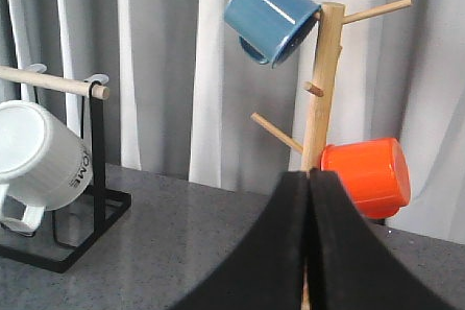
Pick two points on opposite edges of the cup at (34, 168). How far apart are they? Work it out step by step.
Real size ≈ 12.2 cm
Edges: (34, 103), (34, 230)
Size in pixels = 230 − 103 = 127 px
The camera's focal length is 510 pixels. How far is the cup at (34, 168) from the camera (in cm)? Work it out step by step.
Distance from the camera = focal length × real size / size in pixels = 510 × 12.2 / 127 = 49.0 cm
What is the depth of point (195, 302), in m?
0.065
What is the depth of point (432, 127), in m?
0.584
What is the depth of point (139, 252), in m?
0.554
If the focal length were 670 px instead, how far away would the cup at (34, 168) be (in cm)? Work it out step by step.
Distance from the camera = focal length × real size / size in pixels = 670 × 12.2 / 127 = 64.4 cm
